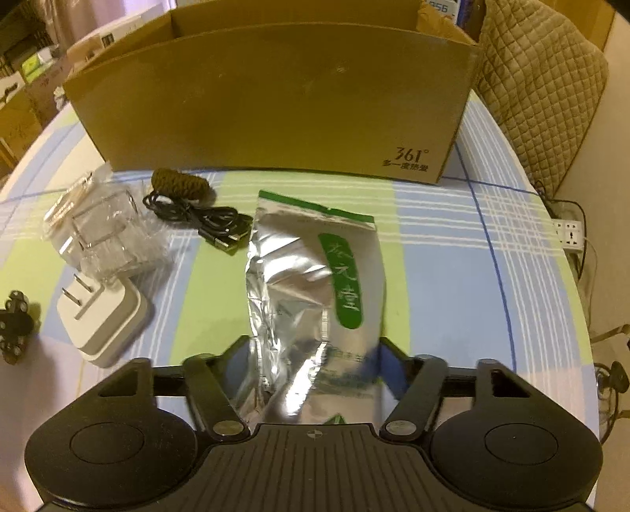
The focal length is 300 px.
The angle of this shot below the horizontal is 58 deg.
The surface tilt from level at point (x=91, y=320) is 3 deg.
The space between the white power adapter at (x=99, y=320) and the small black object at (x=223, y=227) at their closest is 5.8 centimeters.
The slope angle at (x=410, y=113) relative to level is 88 deg.
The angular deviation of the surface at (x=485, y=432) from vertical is 41 deg.
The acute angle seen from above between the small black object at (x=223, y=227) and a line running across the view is 26 deg.
